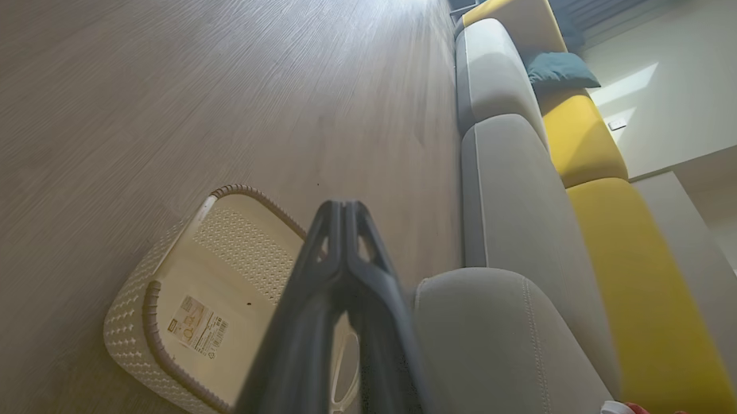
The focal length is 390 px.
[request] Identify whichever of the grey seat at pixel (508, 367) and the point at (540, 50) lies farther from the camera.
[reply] The point at (540, 50).
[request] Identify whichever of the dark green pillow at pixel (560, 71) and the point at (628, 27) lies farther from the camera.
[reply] The point at (628, 27).
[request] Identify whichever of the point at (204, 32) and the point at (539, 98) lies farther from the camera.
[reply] The point at (539, 98).
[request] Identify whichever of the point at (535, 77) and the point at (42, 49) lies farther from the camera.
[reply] The point at (535, 77).
